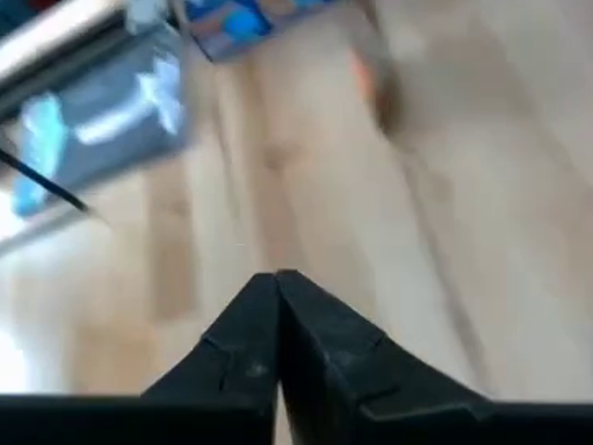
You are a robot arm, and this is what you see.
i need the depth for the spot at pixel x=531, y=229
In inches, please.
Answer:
roughly 13.3 inches
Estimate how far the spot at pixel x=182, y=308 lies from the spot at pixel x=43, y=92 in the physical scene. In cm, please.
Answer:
roughly 36.9 centimetres
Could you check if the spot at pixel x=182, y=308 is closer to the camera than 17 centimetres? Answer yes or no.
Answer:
no
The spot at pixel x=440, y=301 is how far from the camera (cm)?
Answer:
roughly 33.8 centimetres
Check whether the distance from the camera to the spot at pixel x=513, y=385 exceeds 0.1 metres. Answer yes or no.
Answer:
yes
